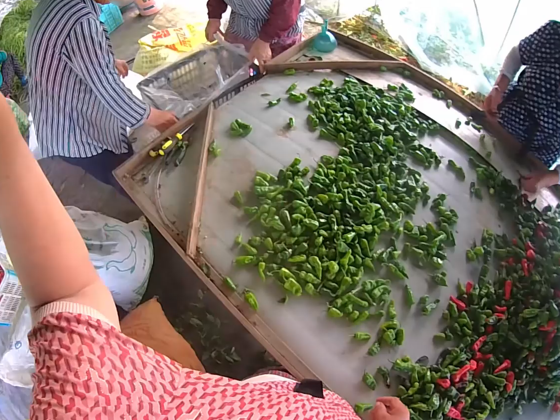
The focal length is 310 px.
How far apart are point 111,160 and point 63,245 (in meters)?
0.934

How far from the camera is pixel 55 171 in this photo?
1.712 m

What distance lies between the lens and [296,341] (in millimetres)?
670

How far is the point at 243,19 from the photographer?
45.81 inches

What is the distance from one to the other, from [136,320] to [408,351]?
1082mm

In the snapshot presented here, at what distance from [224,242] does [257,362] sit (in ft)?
2.627

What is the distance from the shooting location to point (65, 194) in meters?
1.578

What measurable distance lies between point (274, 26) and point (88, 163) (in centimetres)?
91.4

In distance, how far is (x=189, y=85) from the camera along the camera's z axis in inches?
52.25

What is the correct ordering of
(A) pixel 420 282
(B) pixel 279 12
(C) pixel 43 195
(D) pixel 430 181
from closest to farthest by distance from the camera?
(C) pixel 43 195
(A) pixel 420 282
(D) pixel 430 181
(B) pixel 279 12

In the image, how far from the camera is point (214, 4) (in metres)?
1.130

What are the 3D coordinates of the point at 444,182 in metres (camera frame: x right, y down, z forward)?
(0.553, -0.090, 0.910)

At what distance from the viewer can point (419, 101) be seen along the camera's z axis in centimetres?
106.7

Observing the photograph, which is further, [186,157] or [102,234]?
[102,234]

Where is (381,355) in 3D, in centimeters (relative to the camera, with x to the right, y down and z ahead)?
(26.1, 34.3, 65.2)

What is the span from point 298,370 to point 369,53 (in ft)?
4.293

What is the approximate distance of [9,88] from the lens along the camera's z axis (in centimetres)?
181.7

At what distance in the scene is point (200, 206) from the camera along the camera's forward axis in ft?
2.800

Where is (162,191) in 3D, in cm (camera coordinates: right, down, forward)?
(-36.4, -5.9, 90.6)

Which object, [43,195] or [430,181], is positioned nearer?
[43,195]

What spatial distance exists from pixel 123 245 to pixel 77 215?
25.1cm

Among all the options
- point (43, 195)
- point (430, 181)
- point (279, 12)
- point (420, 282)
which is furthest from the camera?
point (279, 12)
